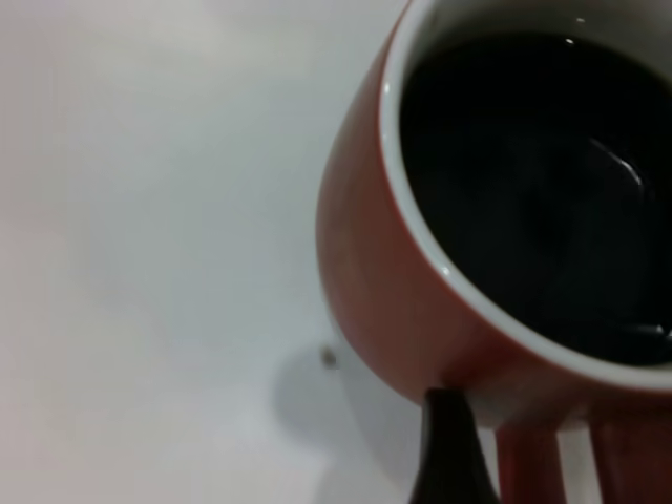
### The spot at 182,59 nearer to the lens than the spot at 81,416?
nope

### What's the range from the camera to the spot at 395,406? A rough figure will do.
18 centimeters

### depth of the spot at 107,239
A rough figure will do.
18 centimeters

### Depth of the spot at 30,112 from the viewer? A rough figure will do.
19 centimeters

